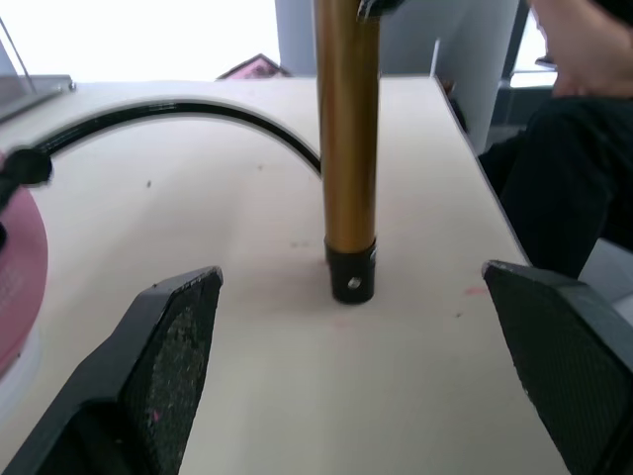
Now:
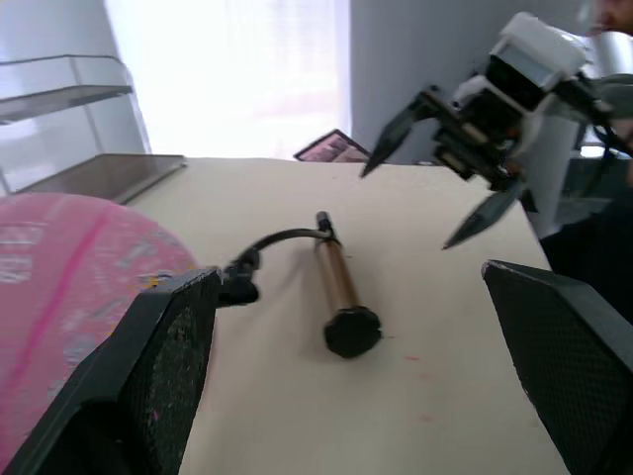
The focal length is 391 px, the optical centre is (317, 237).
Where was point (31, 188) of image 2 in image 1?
out of view
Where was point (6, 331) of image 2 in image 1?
out of view
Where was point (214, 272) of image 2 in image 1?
on the gripper
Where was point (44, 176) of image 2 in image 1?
out of view
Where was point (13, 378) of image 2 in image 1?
out of view
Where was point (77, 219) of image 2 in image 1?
out of view
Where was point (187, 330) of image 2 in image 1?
on the gripper
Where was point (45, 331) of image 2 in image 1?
out of view
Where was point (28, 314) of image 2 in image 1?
out of view
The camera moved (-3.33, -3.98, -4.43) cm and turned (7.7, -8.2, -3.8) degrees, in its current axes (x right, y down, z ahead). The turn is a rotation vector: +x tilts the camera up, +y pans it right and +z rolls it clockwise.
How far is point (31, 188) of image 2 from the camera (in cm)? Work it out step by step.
In image 1: out of view, so can't triangulate
Depth by eye ≈ 65.5 cm
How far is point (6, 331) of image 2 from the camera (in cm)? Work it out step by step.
In image 1: out of view, so can't triangulate
Depth by eye ≈ 13.8 cm
